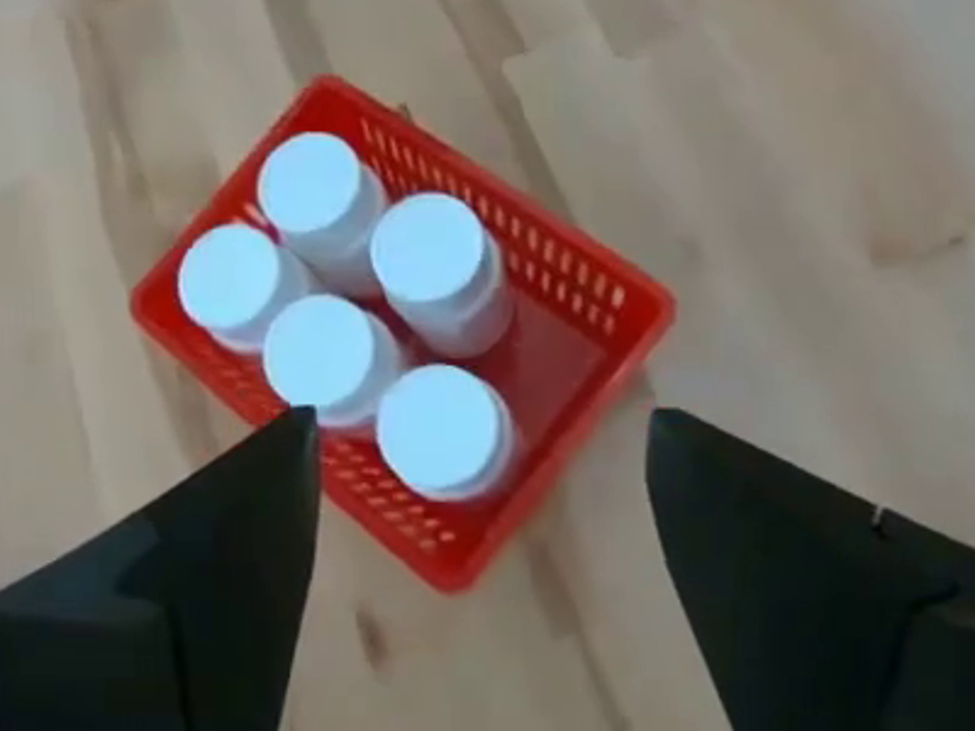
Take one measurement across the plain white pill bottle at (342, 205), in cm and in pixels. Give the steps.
True size ≈ 3.5 cm
Edge pixels: (297, 252), (374, 174)
Apparent size = √((374 − 297)² + (252 − 174)²) = 110 px
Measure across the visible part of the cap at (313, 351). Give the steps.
True size ≈ 4.1 cm
Edge pixels: (270, 326), (384, 392)
Apparent size = √((384 − 270)² + (392 − 326)²) = 132 px
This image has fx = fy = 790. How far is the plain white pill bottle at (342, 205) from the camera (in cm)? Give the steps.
Distance from the camera = focal length × true size / apparent size = 790 × 3.5 / 110 = 25.1 cm
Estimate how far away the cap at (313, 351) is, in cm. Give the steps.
Distance from the camera = focal length × true size / apparent size = 790 × 4.1 / 132 = 24.5 cm
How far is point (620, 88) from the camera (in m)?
0.323
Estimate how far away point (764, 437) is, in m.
0.273
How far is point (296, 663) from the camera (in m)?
0.285
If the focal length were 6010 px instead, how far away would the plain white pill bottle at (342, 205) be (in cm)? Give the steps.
Distance from the camera = focal length × true size / apparent size = 6010 × 3.5 / 110 = 191.2 cm
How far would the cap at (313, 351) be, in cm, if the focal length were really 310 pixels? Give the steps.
Distance from the camera = focal length × true size / apparent size = 310 × 4.1 / 132 = 9.6 cm
